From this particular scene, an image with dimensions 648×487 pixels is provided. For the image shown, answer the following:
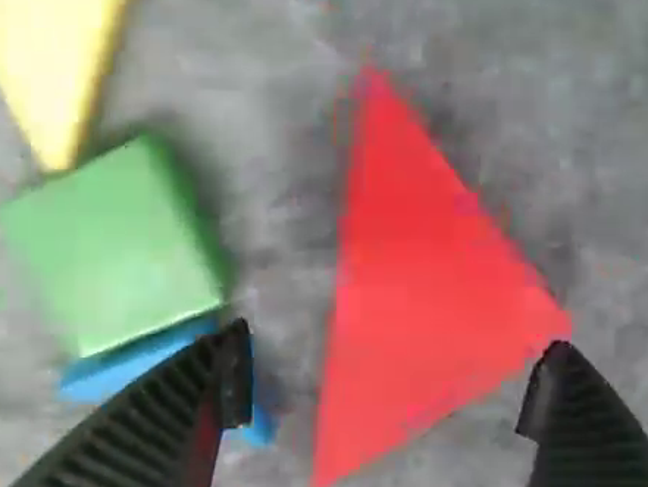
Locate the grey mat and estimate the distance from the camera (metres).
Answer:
(642, 64), 0.125 metres

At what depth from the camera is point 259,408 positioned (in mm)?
152

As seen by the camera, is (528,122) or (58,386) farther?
(58,386)

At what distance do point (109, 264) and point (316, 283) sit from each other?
0.141 ft

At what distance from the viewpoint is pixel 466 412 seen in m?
0.156

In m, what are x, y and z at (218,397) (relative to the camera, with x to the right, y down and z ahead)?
(-0.018, 0.026, 0.113)

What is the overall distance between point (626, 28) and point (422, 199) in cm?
4.8

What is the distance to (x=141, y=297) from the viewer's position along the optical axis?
13.1cm

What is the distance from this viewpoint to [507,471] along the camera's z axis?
0.162 m

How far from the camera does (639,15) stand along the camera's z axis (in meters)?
0.122

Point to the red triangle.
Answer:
(422, 286)

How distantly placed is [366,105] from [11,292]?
87mm

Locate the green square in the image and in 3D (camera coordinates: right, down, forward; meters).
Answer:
[115,247], at (-0.041, 0.001, 0.128)

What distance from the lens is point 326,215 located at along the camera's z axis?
136mm

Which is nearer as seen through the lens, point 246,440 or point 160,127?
point 160,127

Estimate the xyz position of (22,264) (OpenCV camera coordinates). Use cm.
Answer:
(-6.5, 0.4, 14.1)

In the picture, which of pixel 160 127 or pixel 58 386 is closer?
pixel 160 127

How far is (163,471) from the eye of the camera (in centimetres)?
9.0

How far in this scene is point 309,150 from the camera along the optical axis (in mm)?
131
